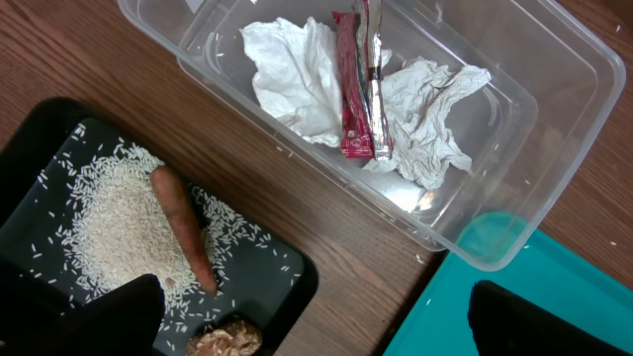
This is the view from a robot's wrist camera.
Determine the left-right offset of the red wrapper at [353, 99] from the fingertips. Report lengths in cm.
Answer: 2.9 centimetres right
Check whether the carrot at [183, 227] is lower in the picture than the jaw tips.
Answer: no
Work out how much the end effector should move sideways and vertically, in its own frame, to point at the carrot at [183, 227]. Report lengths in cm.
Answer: 11.7 centimetres left, then 8.8 centimetres down
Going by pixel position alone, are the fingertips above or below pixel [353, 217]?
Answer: below
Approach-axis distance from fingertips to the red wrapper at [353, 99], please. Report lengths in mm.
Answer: 193 millimetres
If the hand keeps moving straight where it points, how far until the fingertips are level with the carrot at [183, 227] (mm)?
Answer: 160 millimetres
